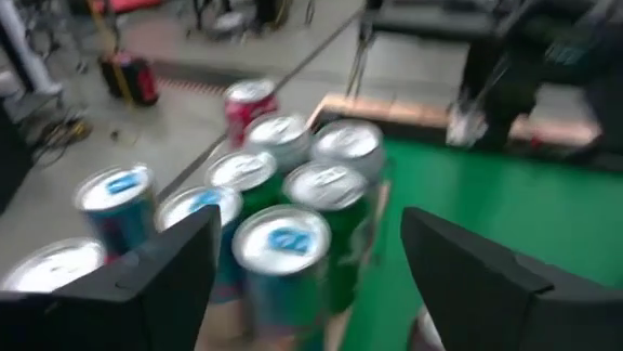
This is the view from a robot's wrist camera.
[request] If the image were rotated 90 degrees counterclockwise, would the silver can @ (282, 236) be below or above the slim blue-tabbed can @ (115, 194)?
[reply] Above
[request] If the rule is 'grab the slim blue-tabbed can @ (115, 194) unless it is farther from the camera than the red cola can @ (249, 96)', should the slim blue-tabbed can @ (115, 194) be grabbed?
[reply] Yes
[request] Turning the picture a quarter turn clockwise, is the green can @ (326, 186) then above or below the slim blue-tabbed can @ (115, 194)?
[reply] Below
